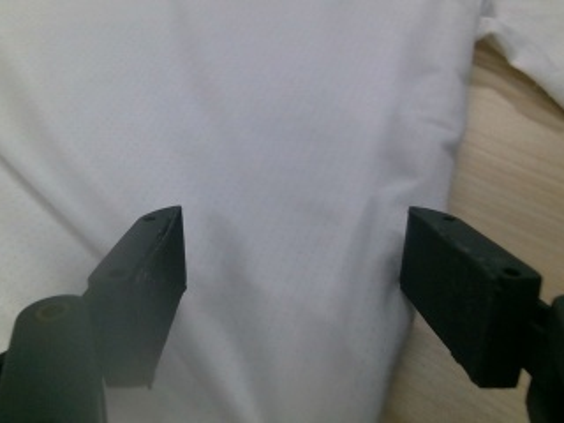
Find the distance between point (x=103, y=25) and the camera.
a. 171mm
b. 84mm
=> a
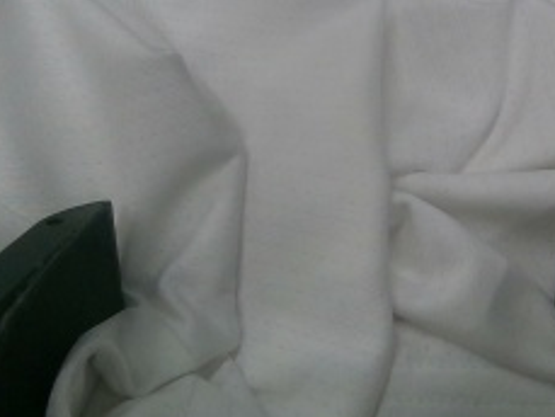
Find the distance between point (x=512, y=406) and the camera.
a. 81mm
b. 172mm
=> a
